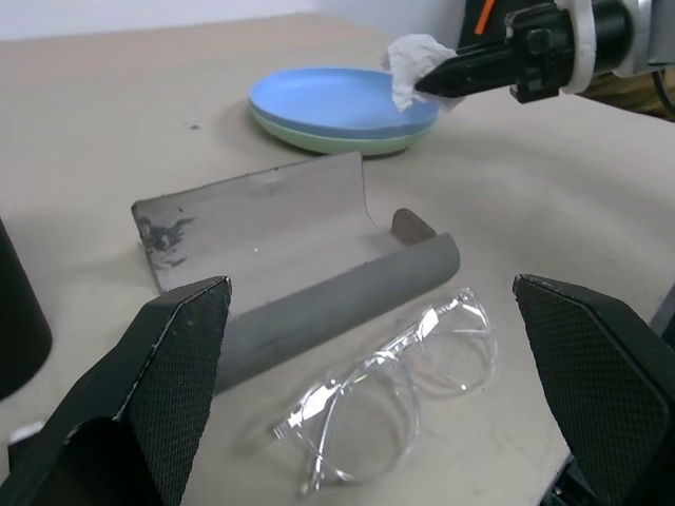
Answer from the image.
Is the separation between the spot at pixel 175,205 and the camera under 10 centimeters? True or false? False.
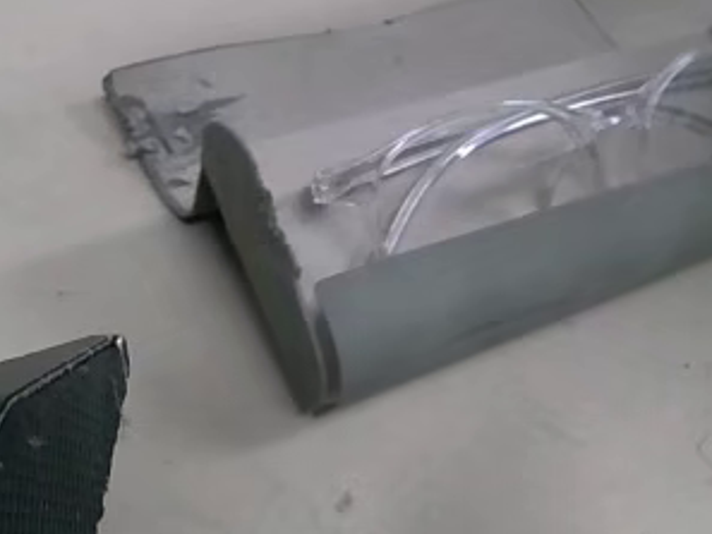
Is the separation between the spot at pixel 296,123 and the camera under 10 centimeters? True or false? False.
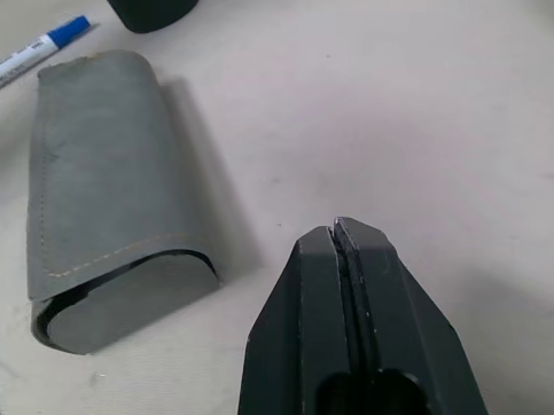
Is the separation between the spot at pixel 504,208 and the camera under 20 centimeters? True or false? True.
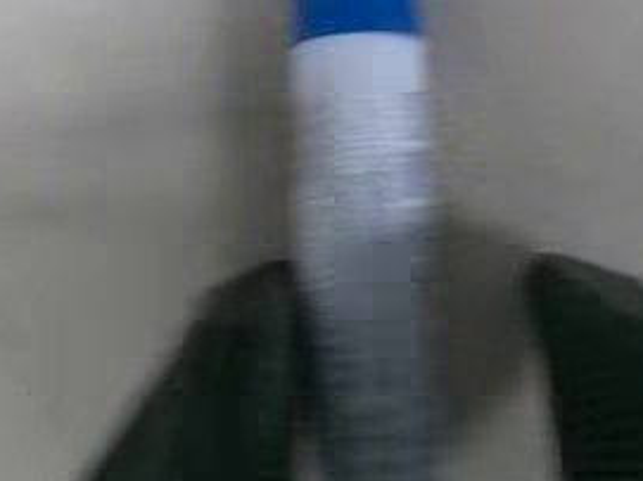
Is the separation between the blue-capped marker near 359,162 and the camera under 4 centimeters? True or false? False.
